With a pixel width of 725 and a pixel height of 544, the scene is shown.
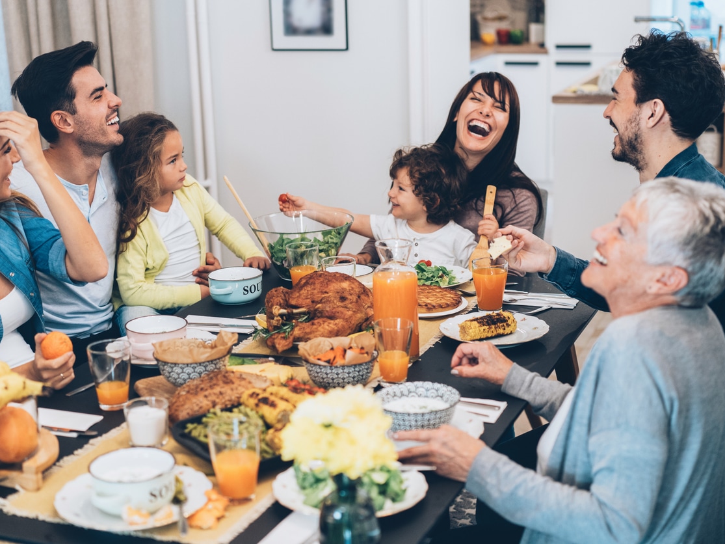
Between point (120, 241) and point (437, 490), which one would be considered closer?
point (437, 490)

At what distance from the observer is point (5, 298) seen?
2.00 meters

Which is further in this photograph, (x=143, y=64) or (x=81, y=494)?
(x=143, y=64)

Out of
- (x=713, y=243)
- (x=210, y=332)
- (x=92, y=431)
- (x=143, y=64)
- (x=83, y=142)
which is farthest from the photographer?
(x=143, y=64)

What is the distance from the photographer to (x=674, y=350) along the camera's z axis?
3.82 ft

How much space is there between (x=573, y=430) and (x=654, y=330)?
0.20 meters

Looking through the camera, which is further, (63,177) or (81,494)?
(63,177)

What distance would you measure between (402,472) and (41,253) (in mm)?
1384

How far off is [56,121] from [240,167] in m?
1.78

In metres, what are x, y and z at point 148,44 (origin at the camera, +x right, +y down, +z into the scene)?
(-0.94, -1.00, 3.53)

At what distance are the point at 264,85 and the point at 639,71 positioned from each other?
2361 mm

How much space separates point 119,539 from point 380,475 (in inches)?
15.9

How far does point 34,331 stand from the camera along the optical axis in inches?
84.7

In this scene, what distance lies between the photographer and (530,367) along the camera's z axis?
1739mm

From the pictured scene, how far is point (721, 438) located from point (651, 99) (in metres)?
1.15

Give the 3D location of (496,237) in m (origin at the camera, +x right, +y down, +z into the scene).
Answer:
(0.38, -0.10, 2.31)

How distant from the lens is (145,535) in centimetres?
114

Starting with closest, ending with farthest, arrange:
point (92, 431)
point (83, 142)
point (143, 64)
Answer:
point (92, 431) → point (83, 142) → point (143, 64)

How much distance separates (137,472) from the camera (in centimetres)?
122

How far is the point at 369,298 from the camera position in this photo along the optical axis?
1938mm

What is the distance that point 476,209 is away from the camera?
2.88m

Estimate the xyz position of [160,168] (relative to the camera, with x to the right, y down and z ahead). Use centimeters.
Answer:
(-66, -34, 263)

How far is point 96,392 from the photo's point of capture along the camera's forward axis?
1.61m
